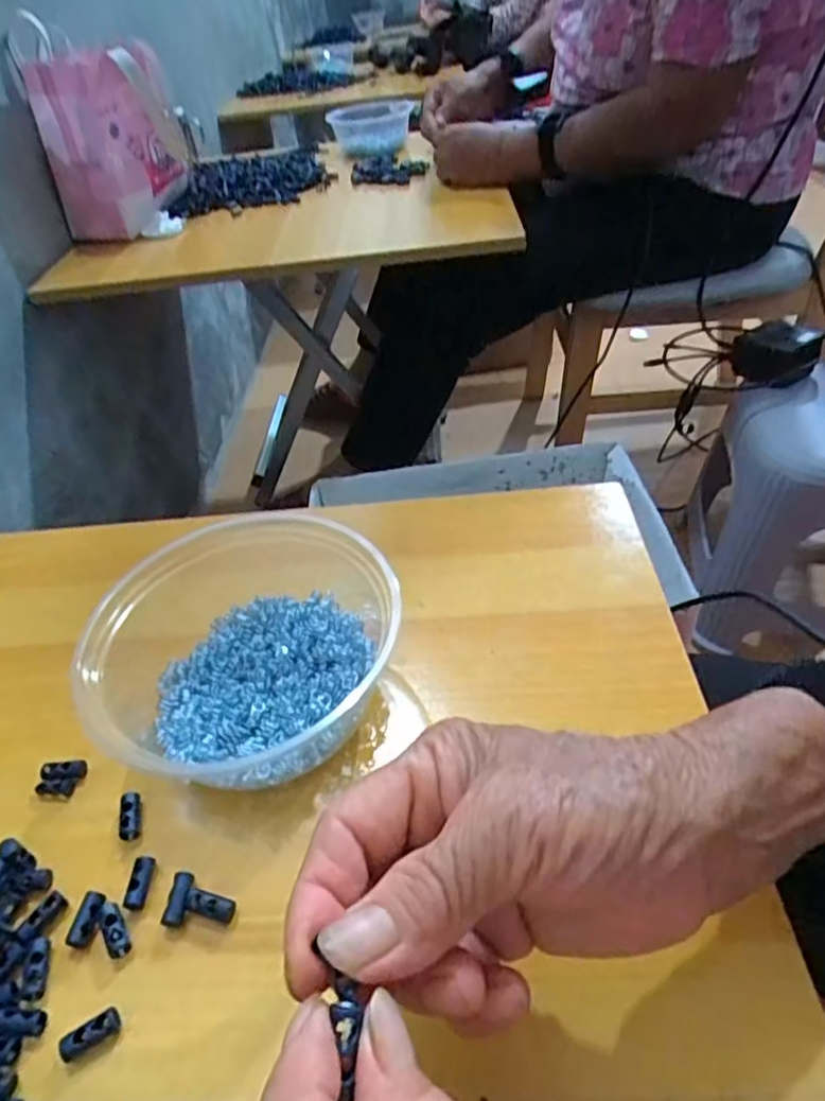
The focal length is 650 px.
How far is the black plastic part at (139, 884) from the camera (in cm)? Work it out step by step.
Endpoints: (148, 856), (130, 912)
Actual span ≈ 2.3 cm
Span in the image = √((148 − 130)² + (912 − 856)²) = 59 px
Distance from the camera = focal length × actual span / span in the image = 650 × 2.3 / 59 = 25.3 cm
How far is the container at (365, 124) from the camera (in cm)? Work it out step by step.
Endpoints: (325, 118), (414, 109)
Actual span ≈ 15.3 cm
Span in the image = √((414 − 325)² + (118 − 109)²) = 89 px
Distance from the camera = focal length × actual span / span in the image = 650 × 15.3 / 89 = 111.7 cm
